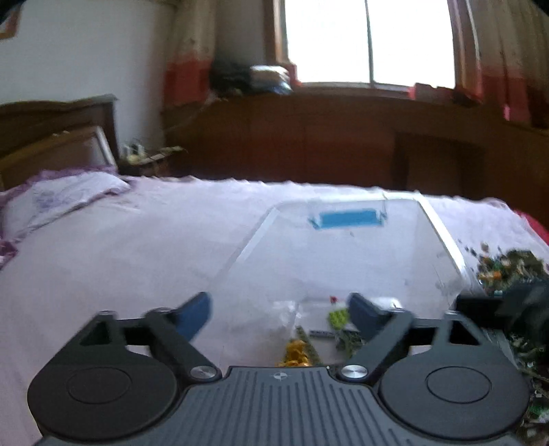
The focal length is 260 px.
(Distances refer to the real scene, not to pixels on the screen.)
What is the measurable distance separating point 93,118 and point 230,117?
0.95 m

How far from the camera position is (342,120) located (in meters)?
1.34

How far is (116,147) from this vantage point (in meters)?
1.42

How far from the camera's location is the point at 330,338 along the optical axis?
0.910ft

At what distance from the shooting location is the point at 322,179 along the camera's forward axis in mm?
1540

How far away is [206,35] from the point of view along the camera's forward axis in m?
1.58

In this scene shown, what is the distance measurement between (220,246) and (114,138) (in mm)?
1463

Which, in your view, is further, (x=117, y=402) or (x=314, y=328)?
(x=314, y=328)

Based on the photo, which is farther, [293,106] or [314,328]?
[293,106]

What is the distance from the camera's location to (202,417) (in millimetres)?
42

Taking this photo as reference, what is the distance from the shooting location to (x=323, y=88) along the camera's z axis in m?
1.67

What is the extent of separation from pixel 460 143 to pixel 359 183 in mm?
721

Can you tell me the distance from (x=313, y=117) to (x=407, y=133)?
569mm

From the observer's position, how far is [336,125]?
1369mm

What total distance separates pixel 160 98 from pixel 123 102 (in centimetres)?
39.5

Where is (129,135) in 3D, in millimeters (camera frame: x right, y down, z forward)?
(-1100, -739, 1543)

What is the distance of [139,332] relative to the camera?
8.2 cm

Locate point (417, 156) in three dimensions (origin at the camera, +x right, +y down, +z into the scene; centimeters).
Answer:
(86.7, -49.3, 138.4)

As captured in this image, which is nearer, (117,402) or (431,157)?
(117,402)

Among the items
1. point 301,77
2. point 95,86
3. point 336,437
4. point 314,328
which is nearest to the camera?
point 336,437

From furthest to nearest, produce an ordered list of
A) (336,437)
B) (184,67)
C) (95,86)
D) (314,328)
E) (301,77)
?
(301,77), (184,67), (95,86), (314,328), (336,437)

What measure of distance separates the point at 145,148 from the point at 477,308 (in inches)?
82.17

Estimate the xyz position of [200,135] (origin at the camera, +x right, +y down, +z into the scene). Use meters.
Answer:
(-0.565, -0.726, 1.690)
